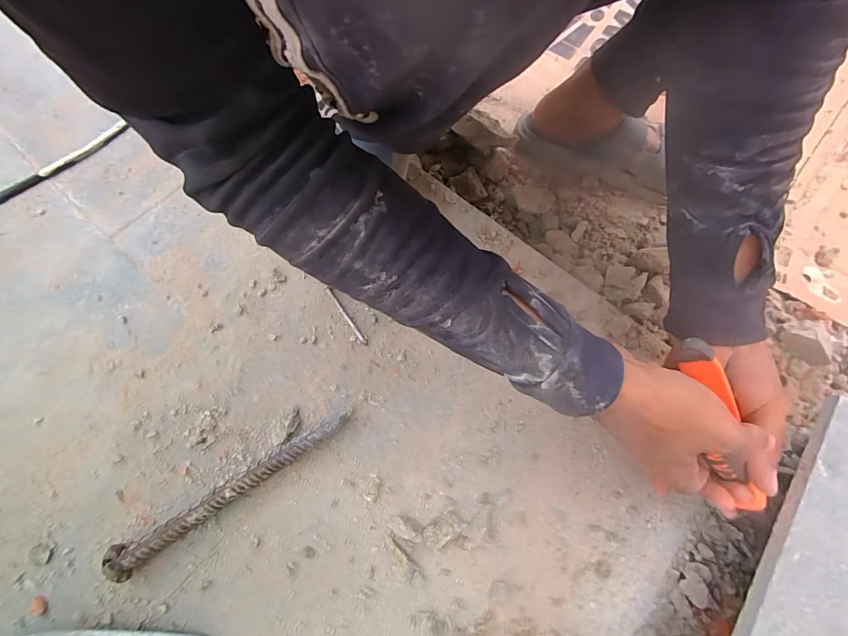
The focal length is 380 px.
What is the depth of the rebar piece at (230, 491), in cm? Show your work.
Edges: (104, 576), (341, 411)
Actual span ≈ 23.3 cm
Span in the image = √((341 − 104)² + (576 − 411)²) = 289 px
Depth = focal length × actual span ÷ span in the image = 380 × 23.3 ÷ 289 = 30.6 cm
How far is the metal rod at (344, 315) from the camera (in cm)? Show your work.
Edges: (325, 287), (366, 345)
Actual span ≈ 7.0 cm
Span in the image = √((366 − 325)² + (345 − 287)²) = 71 px
Depth = focal length × actual span ÷ span in the image = 380 × 7.0 ÷ 71 = 37.5 cm
